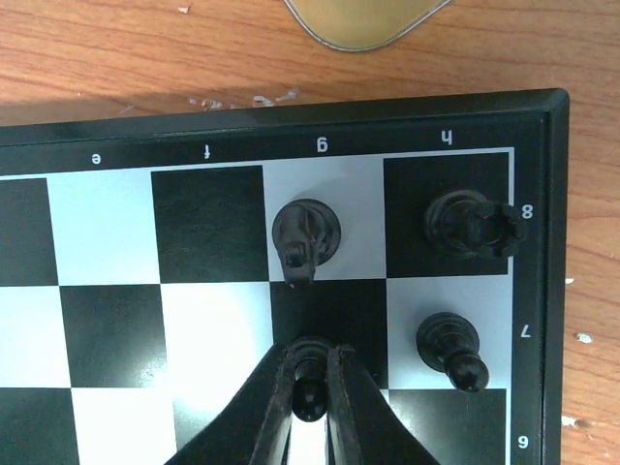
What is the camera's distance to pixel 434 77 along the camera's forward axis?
110 mm

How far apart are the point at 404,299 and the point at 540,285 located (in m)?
0.04

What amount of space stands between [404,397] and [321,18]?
11.0 cm

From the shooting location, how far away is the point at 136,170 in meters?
0.10

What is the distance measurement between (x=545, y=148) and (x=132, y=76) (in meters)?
0.12

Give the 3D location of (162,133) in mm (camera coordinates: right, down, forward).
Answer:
(-40, -26, 103)

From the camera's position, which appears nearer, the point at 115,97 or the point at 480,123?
the point at 480,123

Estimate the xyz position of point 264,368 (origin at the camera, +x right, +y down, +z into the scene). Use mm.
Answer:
(-9, 27, 73)

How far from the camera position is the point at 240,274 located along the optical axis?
105mm

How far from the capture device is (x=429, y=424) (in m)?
0.10

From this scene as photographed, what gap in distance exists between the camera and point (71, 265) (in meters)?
0.11

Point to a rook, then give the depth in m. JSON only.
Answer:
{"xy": [471, 225], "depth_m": 0.071}

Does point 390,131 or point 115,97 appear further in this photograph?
point 115,97

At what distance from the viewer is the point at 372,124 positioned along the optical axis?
0.318 ft

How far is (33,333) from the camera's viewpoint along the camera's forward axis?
113mm

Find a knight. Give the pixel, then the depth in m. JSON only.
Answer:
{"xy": [305, 232], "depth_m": 0.076}

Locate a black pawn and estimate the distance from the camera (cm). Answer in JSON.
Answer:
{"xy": [310, 392], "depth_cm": 8.5}

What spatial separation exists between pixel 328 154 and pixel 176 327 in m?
0.07

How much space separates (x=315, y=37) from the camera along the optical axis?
0.11m
